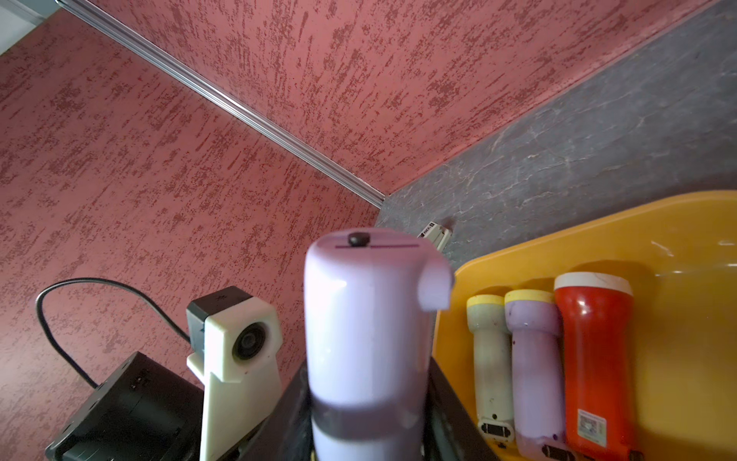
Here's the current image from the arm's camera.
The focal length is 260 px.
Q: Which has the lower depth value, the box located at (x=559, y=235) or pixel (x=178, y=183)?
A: the box located at (x=559, y=235)
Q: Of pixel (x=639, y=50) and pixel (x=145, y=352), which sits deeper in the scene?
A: pixel (x=145, y=352)
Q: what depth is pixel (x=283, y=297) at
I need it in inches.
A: 28.6 inches
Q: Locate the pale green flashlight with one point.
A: (x=490, y=359)
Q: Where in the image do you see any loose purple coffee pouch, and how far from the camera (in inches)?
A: loose purple coffee pouch not visible
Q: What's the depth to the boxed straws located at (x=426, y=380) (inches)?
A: boxed straws not visible
